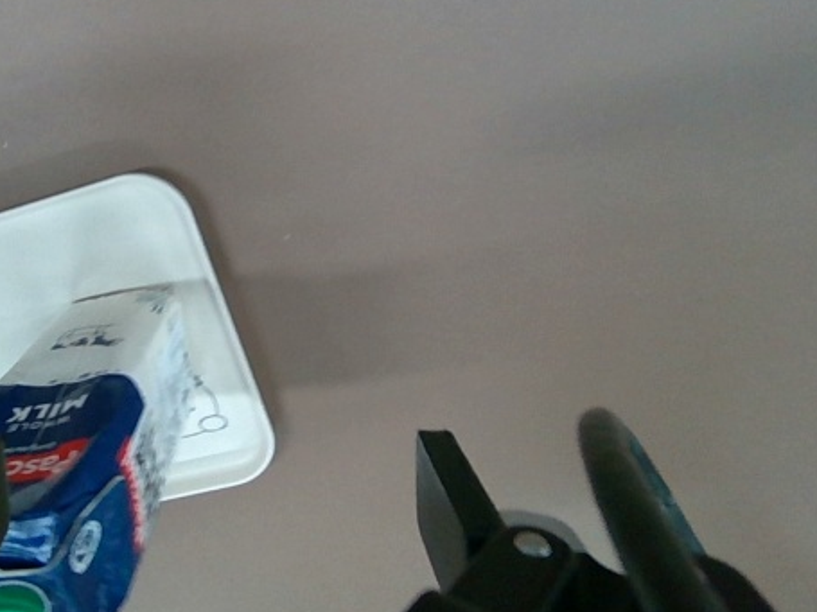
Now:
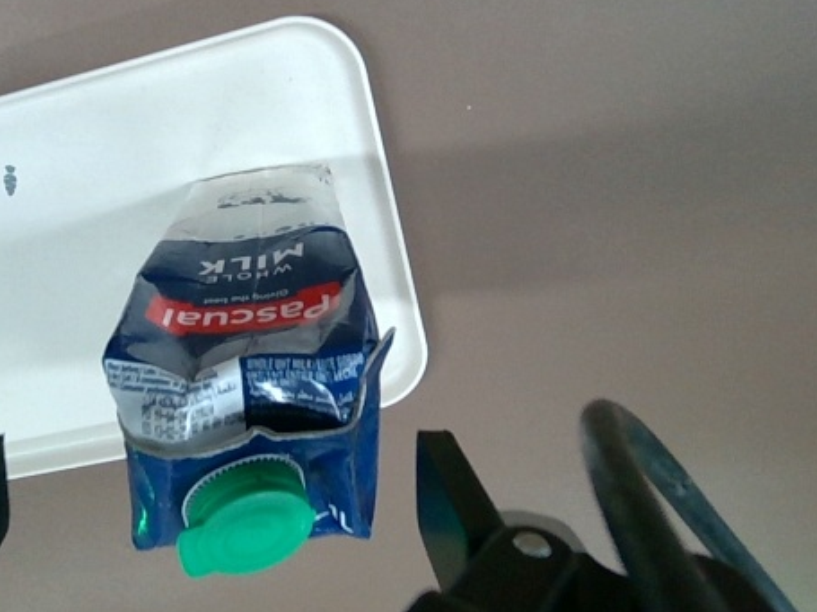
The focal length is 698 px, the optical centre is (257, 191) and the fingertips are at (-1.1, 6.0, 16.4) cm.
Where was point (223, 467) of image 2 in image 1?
out of view
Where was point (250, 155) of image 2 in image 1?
[110, 280]
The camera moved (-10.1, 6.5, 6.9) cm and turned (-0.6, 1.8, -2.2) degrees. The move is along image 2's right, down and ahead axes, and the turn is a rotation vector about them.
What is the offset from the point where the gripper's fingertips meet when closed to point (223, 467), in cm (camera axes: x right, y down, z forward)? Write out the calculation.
In image 1: out of view, so can't triangulate
Estimated depth ≈ 16.7 cm
Right of the camera = (x - centre x) × depth / focal length = (223 - 257) × 16.7 / 698 = -0.8 cm
Down from the camera = (y - centre y) × depth / focal length = (467 - 191) × 16.7 / 698 = 6.6 cm
From the fingertips = (right, down, depth) - fingertips = (-0.8, 6.6, 16.7) - (-1.1, 6.0, 16.4) = (0.3, 0.6, 0.3) cm
Between the fingers? yes
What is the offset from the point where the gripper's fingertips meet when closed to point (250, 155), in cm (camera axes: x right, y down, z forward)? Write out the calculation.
In image 1: (110, 280)
Lens distortion: small
Corrected for the turn = (110, 280) rotated by (0.6, -1.8, 2.2) degrees = (84, 267)
Disparity in x = 84 - 250 = -166 px
Pixels from centre = 84 - 257 = -173 px
Depth = (focal length × move right - pixels from centre × move ahead) / disparity = (698 × (-10.1) - (-173) × 6.9) / (-166) = (-7049.8 - (-1193.7)) / (-166) = -5856.1 / (-166) = 35.3 cm
Right of the camera = (x - centre x) × depth / focal length = (250 - 257) × 35.3 / 698 = -0.4 cm
Down from the camera = (y - centre y) × depth / focal length = (155 - 191) × 35.3 / 698 = -1.8 cm
From the fingertips = (right, down, depth) - fingertips = (-0.4, -1.8, 35.3) - (-1.1, 6.0, 16.4) = (0.7, -7.8, 18.9) cm
Between the fingers? no
